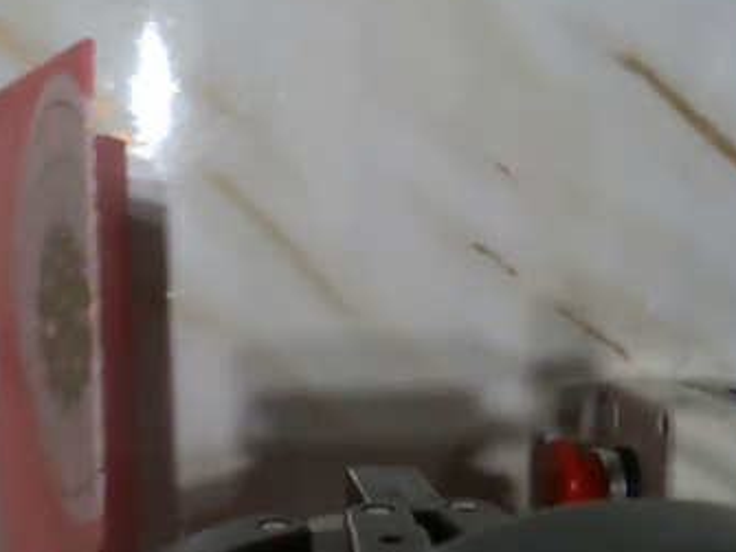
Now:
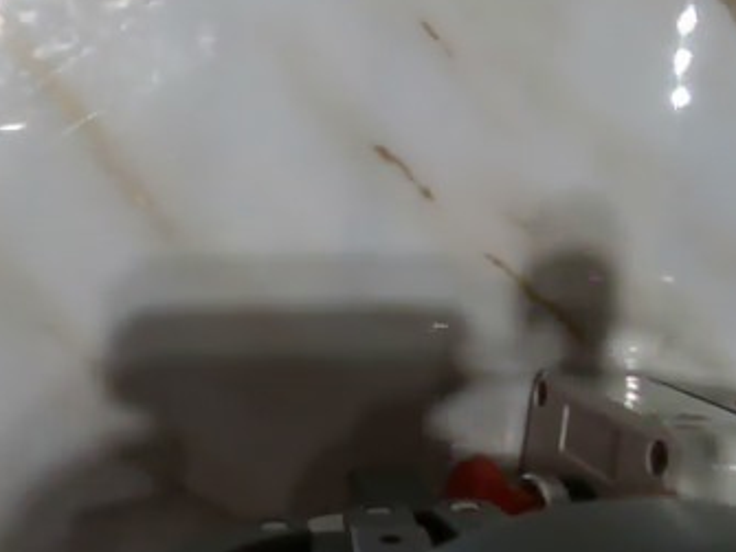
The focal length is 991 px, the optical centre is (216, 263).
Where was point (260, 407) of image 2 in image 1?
[416, 417]
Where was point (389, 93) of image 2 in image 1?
[480, 211]
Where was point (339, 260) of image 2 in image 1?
[458, 319]
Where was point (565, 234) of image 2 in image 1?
[607, 289]
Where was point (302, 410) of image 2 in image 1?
[443, 416]
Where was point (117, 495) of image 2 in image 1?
[331, 479]
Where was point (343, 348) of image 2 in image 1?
[467, 375]
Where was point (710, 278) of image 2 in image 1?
[712, 309]
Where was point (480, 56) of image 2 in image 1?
[536, 181]
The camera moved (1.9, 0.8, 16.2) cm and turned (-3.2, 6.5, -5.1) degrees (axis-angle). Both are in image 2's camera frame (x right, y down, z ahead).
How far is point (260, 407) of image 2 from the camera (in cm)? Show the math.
Same point in image 1: (416, 417)
Lens distortion: small
With the camera's turn undone = (416, 417) rotated by (3.2, -6.5, 5.1) degrees = (289, 371)
Shift in y = 371 − 407 = -36 px
Pixels from centre = 371 − 263 = 108 px
Depth = (focal length × move down − pixels from centre × move ahead) ÷ shift = (991 × 0.8 − 108 × 16.2) ÷ (-36) = (792.8 − 1749.6) ÷ (-36) = -956.8 ÷ (-36) = 26.6 cm
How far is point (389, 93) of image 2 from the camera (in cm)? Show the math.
Same point in image 1: (480, 211)
Lens distortion: small
With the camera's turn undone = (480, 211) rotated by (3.2, -6.5, 5.1) degrees = (369, 175)
Shift in y = 175 − 93 = 82 px
Pixels from centre = 175 − 263 = -88 px
Depth = (focal length × move down − pixels from centre × move ahead) ÷ shift = (991 × 0.8 − (-88) × 16.2) ÷ 82 = (792.8 − (-1425.6)) ÷ 82 = 2218.4 ÷ 82 = 27.1 cm
